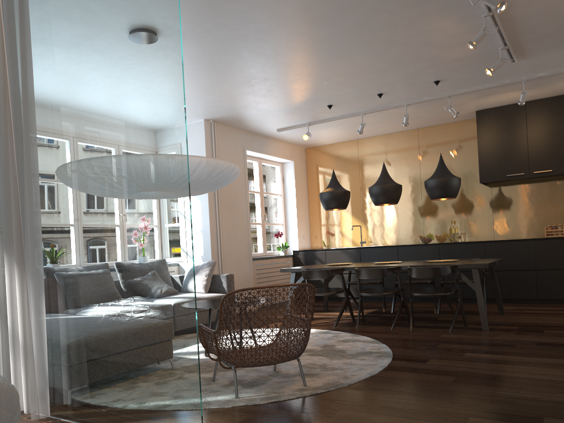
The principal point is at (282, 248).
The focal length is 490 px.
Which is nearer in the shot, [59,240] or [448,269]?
[59,240]

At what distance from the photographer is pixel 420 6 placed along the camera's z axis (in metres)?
3.84

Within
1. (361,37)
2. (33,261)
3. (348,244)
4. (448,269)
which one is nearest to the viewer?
(33,261)

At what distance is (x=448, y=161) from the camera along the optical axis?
7781 millimetres

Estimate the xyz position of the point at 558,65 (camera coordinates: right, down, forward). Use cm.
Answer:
(305, -201, 538)

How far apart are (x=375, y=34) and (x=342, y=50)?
16.0 inches

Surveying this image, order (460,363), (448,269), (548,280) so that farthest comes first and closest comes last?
(548,280)
(448,269)
(460,363)

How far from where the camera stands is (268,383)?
11.2ft

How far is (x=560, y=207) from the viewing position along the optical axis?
6961 mm

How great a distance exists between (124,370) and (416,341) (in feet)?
9.49

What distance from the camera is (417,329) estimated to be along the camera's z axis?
5.21 meters

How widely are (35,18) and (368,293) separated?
155 inches

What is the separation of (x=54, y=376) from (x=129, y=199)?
1.24 metres

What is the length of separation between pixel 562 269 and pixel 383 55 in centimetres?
379

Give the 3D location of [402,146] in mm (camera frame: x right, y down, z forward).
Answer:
(2018, -1709, 8169)

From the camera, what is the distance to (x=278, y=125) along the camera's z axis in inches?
288

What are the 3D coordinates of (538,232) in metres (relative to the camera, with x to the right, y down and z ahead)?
(3.76, -0.23, 7.12)

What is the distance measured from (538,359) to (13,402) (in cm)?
353

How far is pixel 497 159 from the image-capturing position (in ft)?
22.8

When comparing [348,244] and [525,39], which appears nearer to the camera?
[525,39]

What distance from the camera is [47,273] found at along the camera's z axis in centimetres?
293

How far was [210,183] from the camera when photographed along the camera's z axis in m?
3.86

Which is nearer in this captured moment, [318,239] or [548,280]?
[548,280]
